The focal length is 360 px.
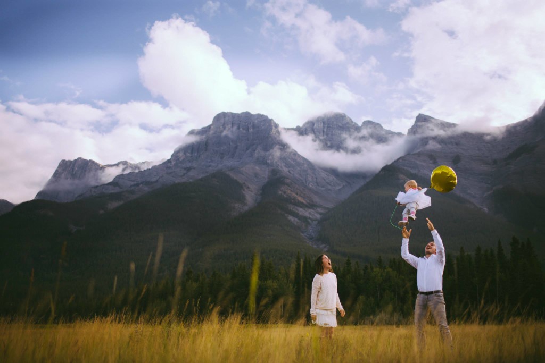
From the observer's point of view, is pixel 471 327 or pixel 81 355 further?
pixel 471 327

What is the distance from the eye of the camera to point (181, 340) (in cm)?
576

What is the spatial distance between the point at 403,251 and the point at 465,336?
7.96ft

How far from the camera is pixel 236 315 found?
332 inches

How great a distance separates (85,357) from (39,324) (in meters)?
2.97

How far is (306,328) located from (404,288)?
5155cm

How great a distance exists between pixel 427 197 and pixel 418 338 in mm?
2818

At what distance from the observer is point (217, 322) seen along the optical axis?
24.9 ft

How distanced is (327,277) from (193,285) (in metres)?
53.9

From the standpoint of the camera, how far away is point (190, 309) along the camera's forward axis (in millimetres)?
49969

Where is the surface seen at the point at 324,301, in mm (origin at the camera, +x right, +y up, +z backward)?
(1302, -2975, -8859)

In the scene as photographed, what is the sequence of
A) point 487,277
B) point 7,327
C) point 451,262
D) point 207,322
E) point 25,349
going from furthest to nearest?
1. point 451,262
2. point 487,277
3. point 207,322
4. point 7,327
5. point 25,349

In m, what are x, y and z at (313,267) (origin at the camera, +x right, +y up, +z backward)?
(7.71, -16.23, -67.56)

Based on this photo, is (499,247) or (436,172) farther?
(499,247)

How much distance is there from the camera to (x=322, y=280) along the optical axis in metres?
8.97

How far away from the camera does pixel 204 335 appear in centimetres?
568

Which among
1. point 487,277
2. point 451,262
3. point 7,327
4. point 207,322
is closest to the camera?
point 7,327

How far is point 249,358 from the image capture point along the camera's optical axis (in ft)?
16.8

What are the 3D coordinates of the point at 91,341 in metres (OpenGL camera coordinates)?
(-2.76, -2.44, -5.43)

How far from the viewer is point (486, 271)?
49.1 m

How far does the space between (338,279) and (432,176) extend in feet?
190

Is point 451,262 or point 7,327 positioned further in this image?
point 451,262

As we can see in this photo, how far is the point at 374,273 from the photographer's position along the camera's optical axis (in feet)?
198
